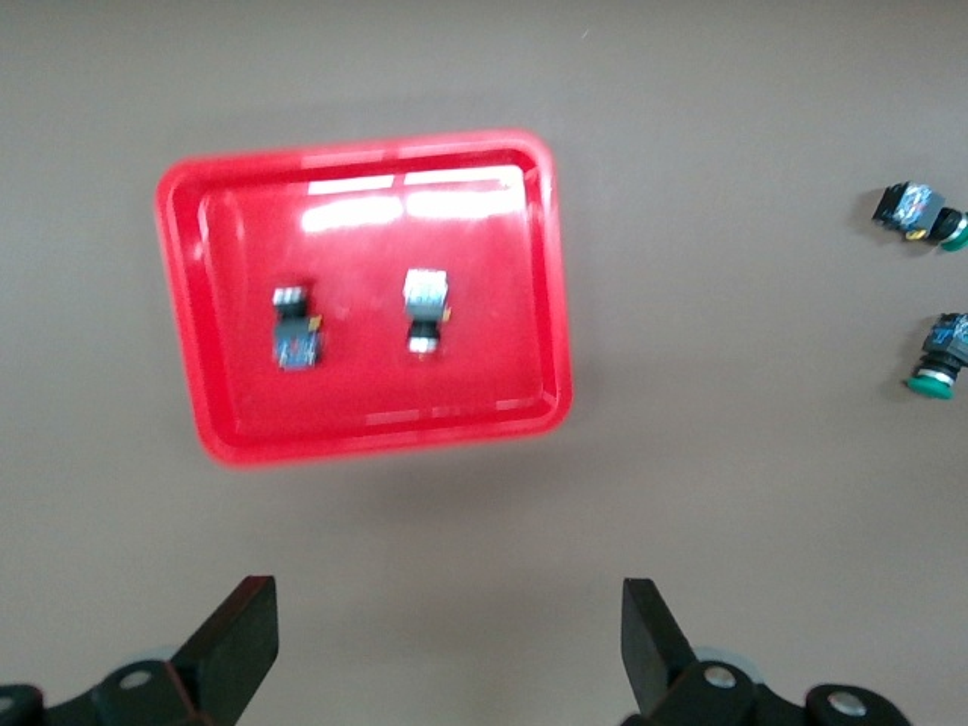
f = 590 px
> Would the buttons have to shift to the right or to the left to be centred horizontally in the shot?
right
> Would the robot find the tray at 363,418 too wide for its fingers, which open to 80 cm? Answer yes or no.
No.
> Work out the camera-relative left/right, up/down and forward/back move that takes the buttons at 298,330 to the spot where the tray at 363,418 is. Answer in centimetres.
4.5 to the right / 7.8 down / 4.9 forward
